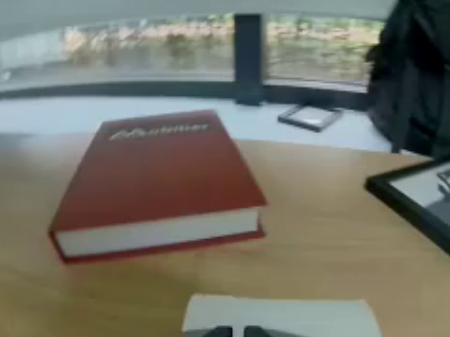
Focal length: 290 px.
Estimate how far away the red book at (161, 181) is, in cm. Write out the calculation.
True span ~ 16.7 cm
Opposite edges: (64, 194), (248, 171)
Span in pixels = sqrt((248 - 64)**2 + (194 - 171)**2) = 185 px
Distance from the camera = focal length * true span / span in pixels = 290 * 16.7 / 185 = 26.2 cm
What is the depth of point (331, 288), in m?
0.193
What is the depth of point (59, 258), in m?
0.212
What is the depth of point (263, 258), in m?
0.218
